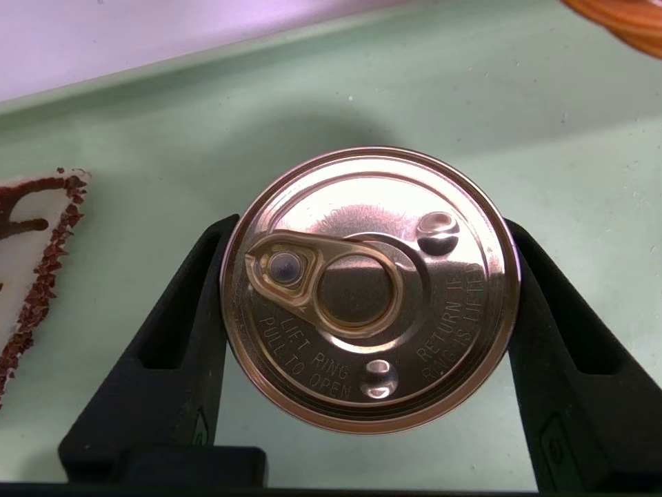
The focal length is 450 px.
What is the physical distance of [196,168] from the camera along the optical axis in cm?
13.0

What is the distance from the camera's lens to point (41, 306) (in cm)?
12.6

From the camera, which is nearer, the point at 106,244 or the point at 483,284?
the point at 483,284

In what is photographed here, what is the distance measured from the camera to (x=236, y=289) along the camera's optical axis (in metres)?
0.097

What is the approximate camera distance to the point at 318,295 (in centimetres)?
9.5

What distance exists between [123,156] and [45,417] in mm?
91

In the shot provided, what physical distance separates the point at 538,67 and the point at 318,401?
0.107 metres

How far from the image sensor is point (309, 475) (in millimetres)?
149

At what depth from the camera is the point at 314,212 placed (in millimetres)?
95

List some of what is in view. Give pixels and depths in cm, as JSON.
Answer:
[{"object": "gold-topped can", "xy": [369, 290], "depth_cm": 9.5}]

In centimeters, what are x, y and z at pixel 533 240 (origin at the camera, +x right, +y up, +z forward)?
(4.8, 0.2, 10.7)

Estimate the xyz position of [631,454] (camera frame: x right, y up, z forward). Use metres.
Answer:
(0.043, -0.030, 0.064)

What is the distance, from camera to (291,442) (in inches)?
5.78

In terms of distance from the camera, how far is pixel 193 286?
3.85 inches

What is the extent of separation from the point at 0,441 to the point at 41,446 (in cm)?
1.4

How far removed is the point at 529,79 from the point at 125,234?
125 mm

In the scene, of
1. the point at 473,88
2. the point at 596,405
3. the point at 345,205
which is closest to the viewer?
the point at 596,405

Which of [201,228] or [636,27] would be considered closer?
[636,27]
